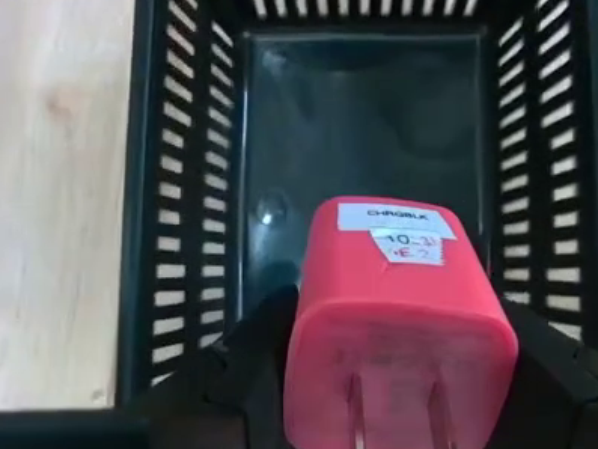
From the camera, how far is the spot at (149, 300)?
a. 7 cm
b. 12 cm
b.
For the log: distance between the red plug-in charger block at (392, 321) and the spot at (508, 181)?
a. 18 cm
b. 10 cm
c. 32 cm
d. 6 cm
b.
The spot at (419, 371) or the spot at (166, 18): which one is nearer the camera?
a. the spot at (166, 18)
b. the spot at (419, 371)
b.
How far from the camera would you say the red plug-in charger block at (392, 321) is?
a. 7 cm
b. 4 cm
a.
